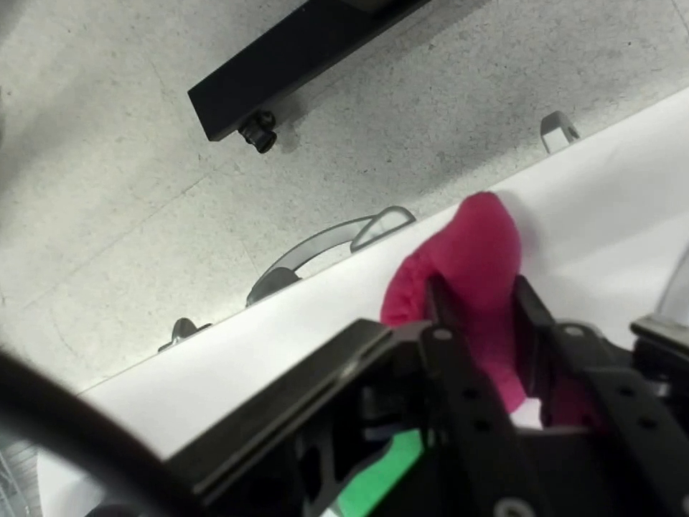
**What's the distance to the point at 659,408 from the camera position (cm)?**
It's 9.0cm away.

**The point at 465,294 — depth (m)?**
About 0.158m from the camera.

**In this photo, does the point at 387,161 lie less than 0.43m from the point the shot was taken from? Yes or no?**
No.

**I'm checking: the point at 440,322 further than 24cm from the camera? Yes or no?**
No.

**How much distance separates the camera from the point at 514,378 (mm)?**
The point at 514,378 sits about 162mm away.

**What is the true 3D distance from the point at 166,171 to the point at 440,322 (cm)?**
Close to 80.9cm.

